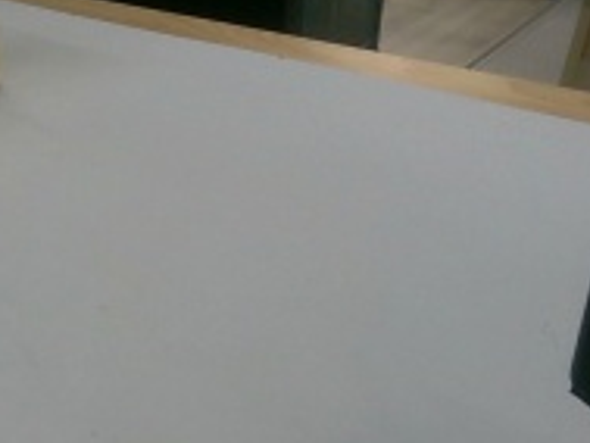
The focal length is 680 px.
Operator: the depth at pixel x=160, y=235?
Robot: Approx. 289 millimetres
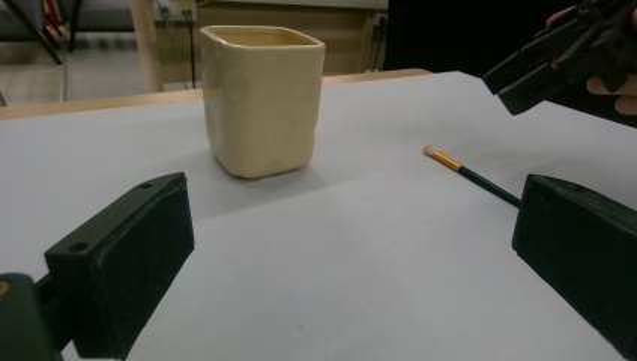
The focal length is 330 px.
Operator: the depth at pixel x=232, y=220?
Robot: Approx. 240 millimetres
